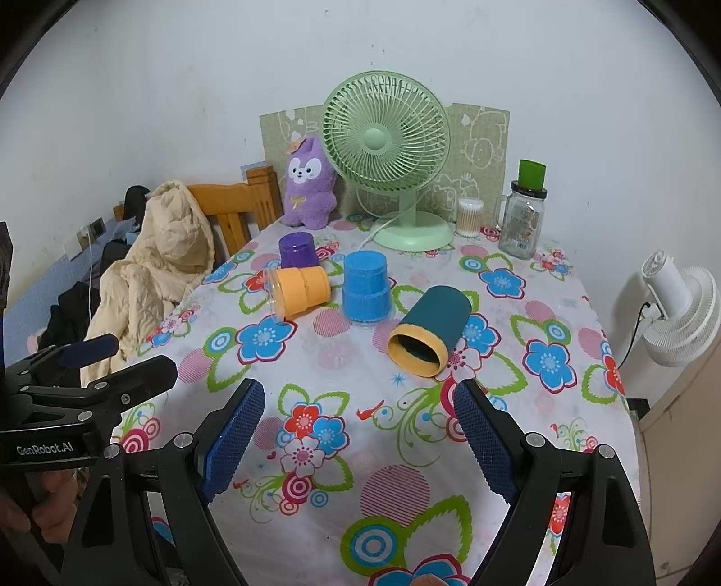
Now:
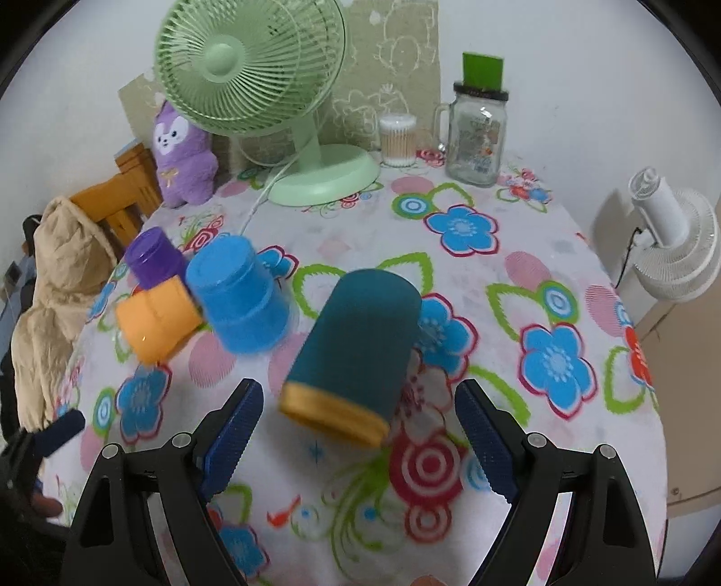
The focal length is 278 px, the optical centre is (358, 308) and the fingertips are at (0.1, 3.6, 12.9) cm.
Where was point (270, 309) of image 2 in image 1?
[385, 297]
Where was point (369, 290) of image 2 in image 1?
[445, 296]
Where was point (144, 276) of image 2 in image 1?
[292, 261]
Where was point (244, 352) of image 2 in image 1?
[361, 320]
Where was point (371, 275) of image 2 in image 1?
[447, 289]
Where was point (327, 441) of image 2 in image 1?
[407, 373]
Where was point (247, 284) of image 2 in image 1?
[380, 278]
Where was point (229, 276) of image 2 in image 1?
[372, 269]
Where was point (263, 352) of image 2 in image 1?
[372, 324]
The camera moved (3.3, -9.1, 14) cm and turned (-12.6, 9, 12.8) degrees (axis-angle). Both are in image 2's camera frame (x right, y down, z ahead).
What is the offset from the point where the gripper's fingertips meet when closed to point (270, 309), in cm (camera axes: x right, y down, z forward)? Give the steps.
Same point in image 1: (385, 297)
Lens distortion: small
With the camera's turn undone = (385, 297) rotated by (12.6, -9, -12.8) degrees = (331, 234)
Parallax in y = 234 - 309 = -75 px
Pixels from centre = 234 - 308 = -74 px
Depth = (focal length * move down - pixels from centre * move ahead) / parallax = (278 * (-9.1) - (-74) * 14) / (-75) = (-2529.8 - (-1036)) / (-75) = -1493.8 / (-75) = 19.9 cm
Right of the camera ≈ -6.5 cm
Down from the camera ≈ 0.1 cm
From the fingertips = (right, down, depth) - fingertips = (-6.5, 0.1, 19.9) - (0.1, 3.6, 12.9) = (-6.6, -3.5, 7.0) cm
Would closing now pinch that exact spot? no
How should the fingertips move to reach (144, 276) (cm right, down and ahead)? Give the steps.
Same point in image 1: (292, 261)
Lens distortion: too large to triangulate
Depth ≈ 21.0 cm
Right of the camera ≈ -20.8 cm
Down from the camera ≈ -3.1 cm
From the fingertips = (right, down, depth) - fingertips = (-20.8, -3.1, 21.0) - (0.1, 3.6, 12.9) = (-20.9, -6.7, 8.1) cm
Would closing now pinch that exact spot? no
